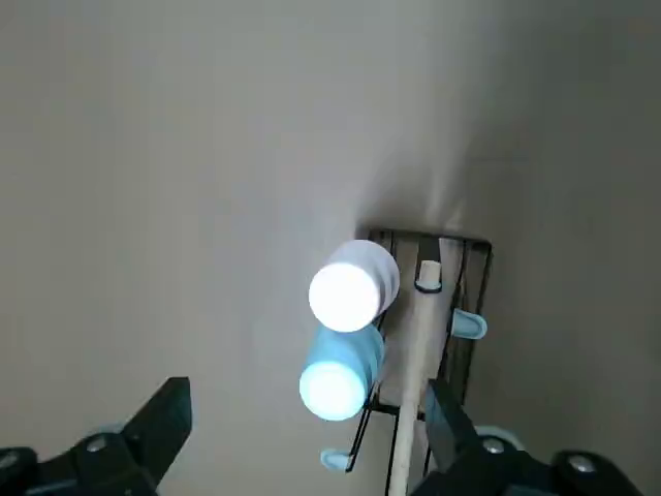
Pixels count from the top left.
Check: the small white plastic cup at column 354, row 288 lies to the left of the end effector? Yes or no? No.
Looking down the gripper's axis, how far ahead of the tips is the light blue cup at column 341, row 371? Around 163 mm.
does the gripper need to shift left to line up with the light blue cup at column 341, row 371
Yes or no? No.
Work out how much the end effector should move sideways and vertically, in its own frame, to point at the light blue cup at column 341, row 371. Right: 13 mm; down: 66 mm.
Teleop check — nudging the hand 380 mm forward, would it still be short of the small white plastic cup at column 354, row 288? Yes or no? No.
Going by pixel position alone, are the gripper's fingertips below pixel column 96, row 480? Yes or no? No.
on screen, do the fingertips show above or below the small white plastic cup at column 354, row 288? Below.
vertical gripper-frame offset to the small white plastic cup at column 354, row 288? Up: 4 mm.
